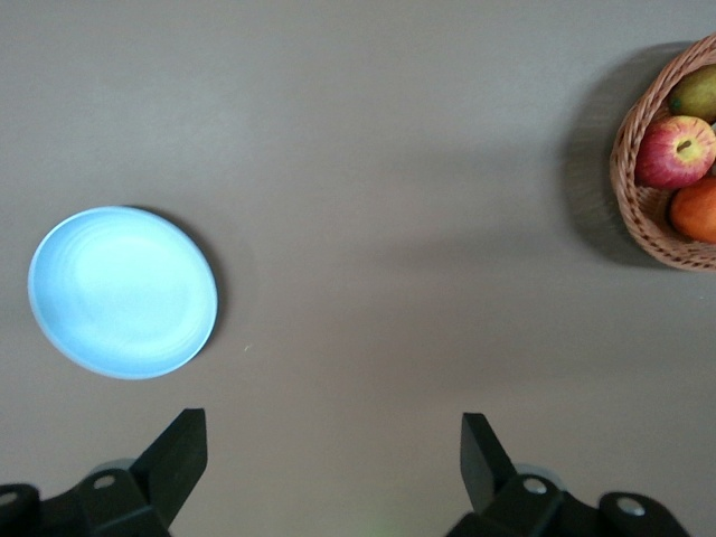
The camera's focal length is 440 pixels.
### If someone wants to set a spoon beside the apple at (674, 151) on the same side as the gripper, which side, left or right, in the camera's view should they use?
left

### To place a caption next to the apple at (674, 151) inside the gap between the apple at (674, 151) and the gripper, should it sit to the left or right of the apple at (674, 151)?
left

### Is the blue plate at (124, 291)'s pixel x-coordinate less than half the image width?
yes

